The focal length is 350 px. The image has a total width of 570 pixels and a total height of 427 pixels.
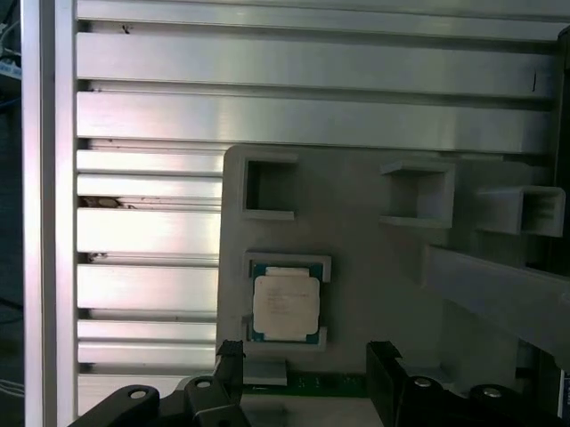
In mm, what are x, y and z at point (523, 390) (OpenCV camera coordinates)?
(177, 129, 258)

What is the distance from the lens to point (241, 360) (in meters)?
0.135

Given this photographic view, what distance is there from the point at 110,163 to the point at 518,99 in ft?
0.959

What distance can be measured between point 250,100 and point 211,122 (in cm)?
3.1

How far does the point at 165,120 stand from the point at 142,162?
0.033m

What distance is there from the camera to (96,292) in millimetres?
248

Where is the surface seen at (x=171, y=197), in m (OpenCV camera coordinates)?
(-0.080, -0.015, 0.247)

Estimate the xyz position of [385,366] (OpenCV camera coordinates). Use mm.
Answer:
(34, 50, 117)

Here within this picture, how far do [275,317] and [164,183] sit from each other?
0.392ft

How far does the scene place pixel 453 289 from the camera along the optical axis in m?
0.207

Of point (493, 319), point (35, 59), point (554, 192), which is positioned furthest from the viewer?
point (35, 59)

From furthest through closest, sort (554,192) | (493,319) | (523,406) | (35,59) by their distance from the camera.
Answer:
1. (35,59)
2. (554,192)
3. (493,319)
4. (523,406)

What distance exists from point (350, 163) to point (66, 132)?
0.197 meters

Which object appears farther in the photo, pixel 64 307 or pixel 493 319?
pixel 64 307

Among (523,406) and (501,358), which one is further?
(501,358)

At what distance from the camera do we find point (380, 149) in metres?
0.249

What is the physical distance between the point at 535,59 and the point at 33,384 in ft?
1.396

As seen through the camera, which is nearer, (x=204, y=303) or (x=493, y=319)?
(x=493, y=319)

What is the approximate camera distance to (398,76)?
245 mm

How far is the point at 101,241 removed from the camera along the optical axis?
246 millimetres

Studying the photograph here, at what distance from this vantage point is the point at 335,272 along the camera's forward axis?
24.6 centimetres

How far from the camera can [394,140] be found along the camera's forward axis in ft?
0.812

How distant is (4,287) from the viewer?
3.499 feet
